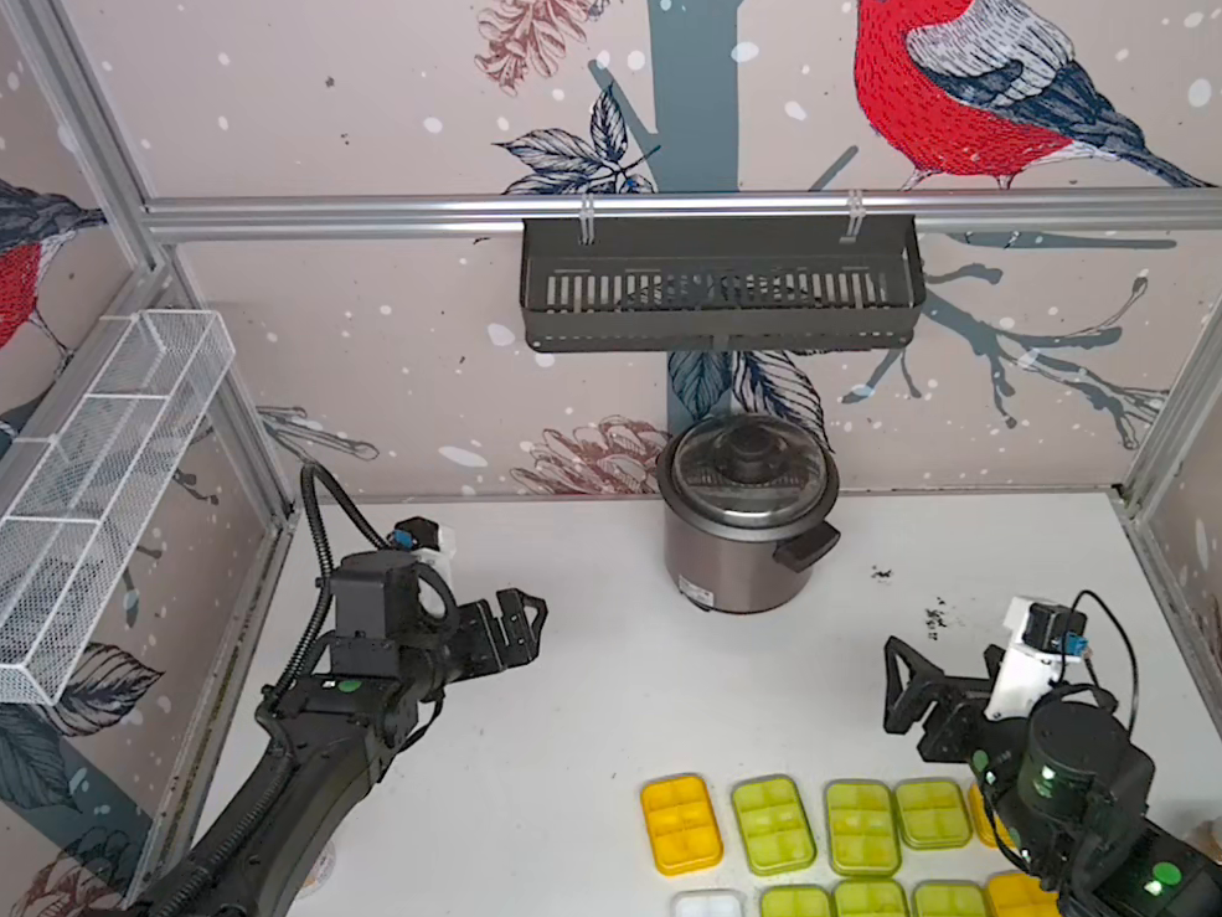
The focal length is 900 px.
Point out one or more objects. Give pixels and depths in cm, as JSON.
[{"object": "silver rice cooker", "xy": [748, 498], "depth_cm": 97.7}, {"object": "white wire mesh shelf", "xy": [15, 622], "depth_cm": 71.5}, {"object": "black hanging wire basket", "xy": [588, 283], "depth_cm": 95.8}]
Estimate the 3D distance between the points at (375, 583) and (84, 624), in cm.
25.8
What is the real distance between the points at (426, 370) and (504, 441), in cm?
14.2
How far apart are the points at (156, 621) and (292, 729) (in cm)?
54.0
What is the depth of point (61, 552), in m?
0.764
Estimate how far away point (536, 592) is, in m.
1.130
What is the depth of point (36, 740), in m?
0.820
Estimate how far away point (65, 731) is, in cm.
86.0
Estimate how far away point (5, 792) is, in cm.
78.3
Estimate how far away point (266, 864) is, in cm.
48.3
